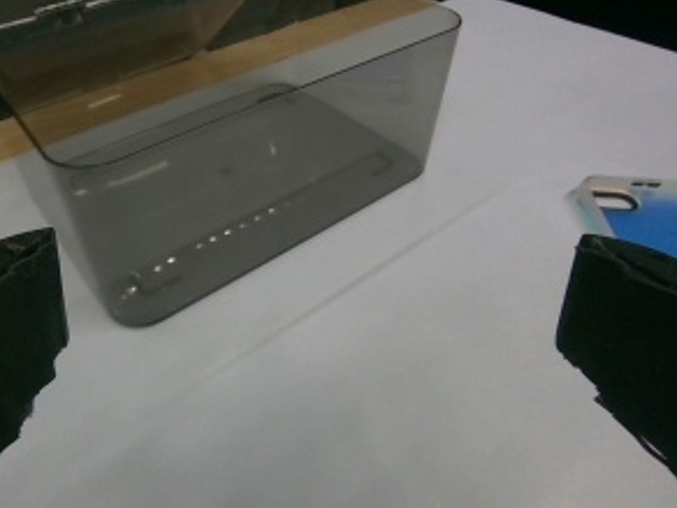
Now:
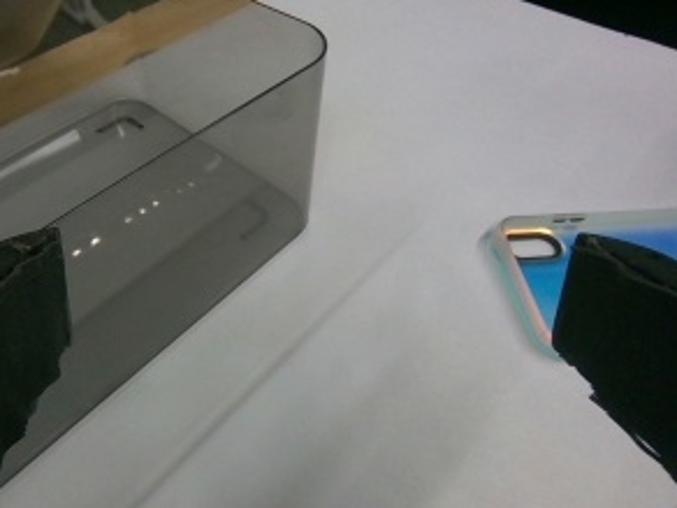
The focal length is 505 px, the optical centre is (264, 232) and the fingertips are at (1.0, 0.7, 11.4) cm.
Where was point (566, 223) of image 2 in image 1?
[644, 188]
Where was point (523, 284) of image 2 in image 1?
[606, 225]
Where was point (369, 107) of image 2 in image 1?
[476, 104]
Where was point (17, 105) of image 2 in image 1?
[185, 86]
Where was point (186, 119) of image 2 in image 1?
[330, 98]
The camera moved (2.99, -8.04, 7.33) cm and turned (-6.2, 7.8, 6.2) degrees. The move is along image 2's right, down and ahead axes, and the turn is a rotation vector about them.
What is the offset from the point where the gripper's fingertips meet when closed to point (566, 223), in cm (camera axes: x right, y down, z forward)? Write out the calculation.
Match in image 1: (644, 188)
Lens distortion: small
With the camera's turn undone = (644, 188) rotated by (6.2, -7.8, -6.2) degrees = (543, 104)
Parallax in y = 104 - 223 = -119 px
Pixels from centre = 104 - 232 = -128 px
Depth = (focal length * move down - pixels from centre * move ahead) / parallax = (505 * (-8.04) - (-128) * 7.33) / (-119) = (-4060.2 - (-938.24)) / (-119) = -3121.96 / (-119) = 26.2 cm
Right of the camera = (x - centre x) * depth / focal length = (566 - 264) * 26.2 / 505 = 15.7 cm
Down from the camera = (y - centre y) * depth / focal length = (223 - 232) * 26.2 / 505 = -0.5 cm
Offset = (right, down, depth) - fingertips = (15.7, -0.5, 26.2) - (1.0, 0.7, 11.4) = (14.7, -1.2, 14.8) cm
Would the fingertips close on that exact spot? no
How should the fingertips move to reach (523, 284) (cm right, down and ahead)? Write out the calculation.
Match in image 1: (606, 225)
Lens distortion: small
With the camera's turn undone = (606, 225) rotated by (6.2, -7.8, -6.2) degrees = (511, 142)
Parallax in y = 142 - 284 = -142 px
Pixels from centre = 142 - 232 = -90 px
Depth = (focal length * move down - pixels from centre * move ahead) / parallax = (505 * (-8.04) - (-90) * 7.33) / (-142) = (-4060.2 - (-659.7)) / (-142) = -3400.5 / (-142) = 23.9 cm
Right of the camera = (x - centre x) * depth / focal length = (523 - 264) * 23.9 / 505 = 12.3 cm
Down from the camera = (y - centre y) * depth / focal length = (284 - 232) * 23.9 / 505 = 2.5 cm
Offset = (right, down, depth) - fingertips = (12.3, 2.5, 23.9) - (1.0, 0.7, 11.4) = (11.3, 1.8, 12.5) cm
Would the fingertips close on that exact spot? no
